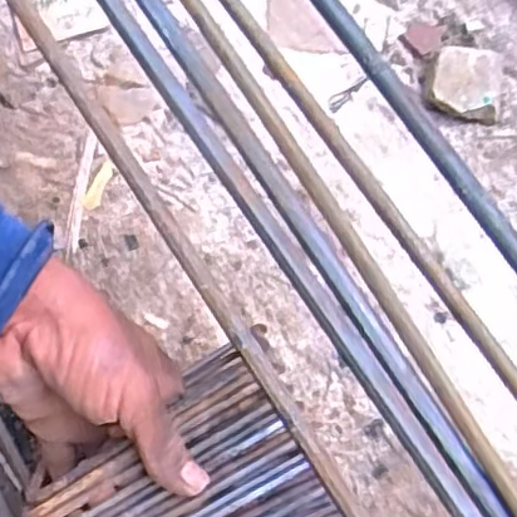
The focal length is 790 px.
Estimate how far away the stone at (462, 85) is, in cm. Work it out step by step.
Edges: (421, 85), (502, 85)
Physical span: about 5.3 cm
Apparent span = 502 - 421 = 81 px
Depth = focal length * physical span / apparent span = 790 * 5.3 / 81 = 51.7 cm
